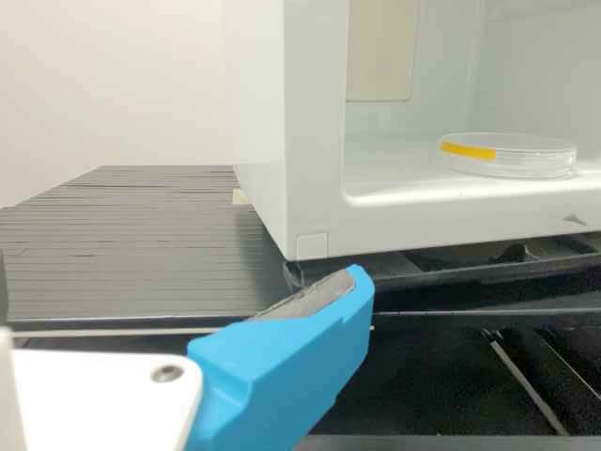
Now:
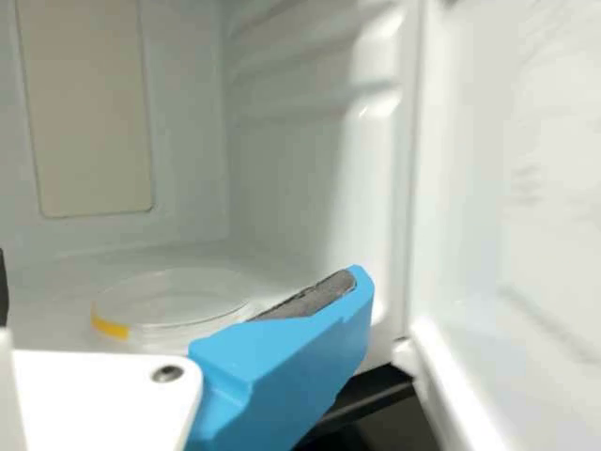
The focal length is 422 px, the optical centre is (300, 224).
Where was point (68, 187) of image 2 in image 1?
[351, 75]
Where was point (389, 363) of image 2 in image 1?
out of view
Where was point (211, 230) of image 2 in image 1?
[454, 122]
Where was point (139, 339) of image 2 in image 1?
[500, 161]
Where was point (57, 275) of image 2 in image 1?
[353, 142]
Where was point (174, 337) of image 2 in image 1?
[525, 162]
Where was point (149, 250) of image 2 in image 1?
[405, 134]
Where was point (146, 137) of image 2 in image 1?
[416, 32]
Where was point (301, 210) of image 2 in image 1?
[581, 93]
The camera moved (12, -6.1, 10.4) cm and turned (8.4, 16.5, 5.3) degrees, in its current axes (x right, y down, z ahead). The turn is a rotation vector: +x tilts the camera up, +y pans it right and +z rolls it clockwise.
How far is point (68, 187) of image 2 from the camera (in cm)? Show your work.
Same point in image 1: (351, 75)
Lens distortion: small
With the camera's turn undone = (351, 75) rotated by (-8.4, -16.5, -5.3) degrees = (218, 142)
Shift in x = 218 − 68 = 150 px
Pixels from centre = 218 − 300 = -82 px
Depth = (focal length × move right − pixels from centre × move ahead) / shift = (422 × 12 − (-82) × 10.4) / 150 = (5064 − (-852.8)) / 150 = 5916.8 / 150 = 39.4 cm
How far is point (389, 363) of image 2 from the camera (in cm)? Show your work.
Same point in image 1: out of view, so can't triangulate
Estimated depth ≈ 26.7 cm
